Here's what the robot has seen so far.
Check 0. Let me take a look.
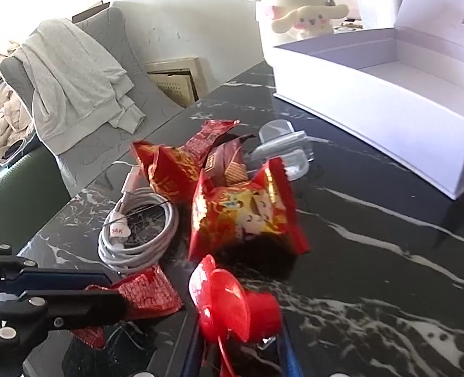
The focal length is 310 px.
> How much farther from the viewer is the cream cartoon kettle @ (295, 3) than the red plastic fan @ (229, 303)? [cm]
The cream cartoon kettle @ (295, 3) is 19.5 centimeters farther back.
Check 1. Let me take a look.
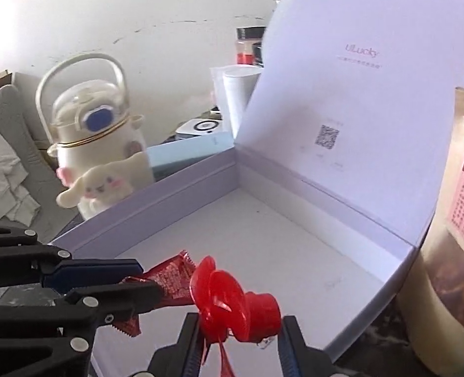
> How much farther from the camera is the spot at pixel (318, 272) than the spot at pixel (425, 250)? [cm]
About 6.4 centimeters.
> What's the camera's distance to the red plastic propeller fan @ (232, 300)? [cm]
It's roughly 10.0 centimeters from the lens.
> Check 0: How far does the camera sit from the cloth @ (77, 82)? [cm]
I'd estimate 73.8 centimeters.
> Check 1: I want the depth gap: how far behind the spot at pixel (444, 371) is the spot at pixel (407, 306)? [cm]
4.5 centimeters farther.
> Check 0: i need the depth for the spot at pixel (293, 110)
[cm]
Around 28.7 centimeters.
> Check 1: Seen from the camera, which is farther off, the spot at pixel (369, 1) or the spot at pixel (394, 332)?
That would be the spot at pixel (369, 1).
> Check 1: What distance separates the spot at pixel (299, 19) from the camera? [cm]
That's 28.0 centimeters.
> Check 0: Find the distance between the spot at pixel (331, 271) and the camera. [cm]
Around 14.5 centimeters.
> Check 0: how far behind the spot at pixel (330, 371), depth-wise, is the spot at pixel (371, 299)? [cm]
I'd say 5.4 centimeters.
